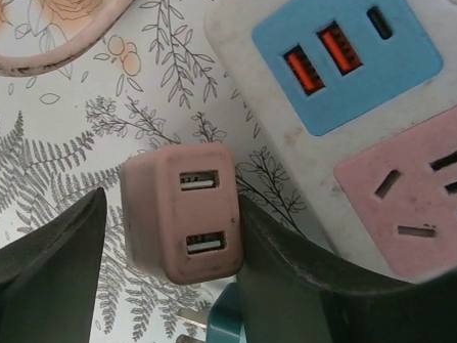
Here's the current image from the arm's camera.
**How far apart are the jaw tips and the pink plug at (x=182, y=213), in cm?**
3.5

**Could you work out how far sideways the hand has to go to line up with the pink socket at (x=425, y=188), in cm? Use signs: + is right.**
+6.3

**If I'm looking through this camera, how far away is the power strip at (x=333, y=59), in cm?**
10.0

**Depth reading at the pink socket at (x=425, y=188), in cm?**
9.6

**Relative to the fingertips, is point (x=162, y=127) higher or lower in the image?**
higher

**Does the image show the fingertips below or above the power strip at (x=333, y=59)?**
below

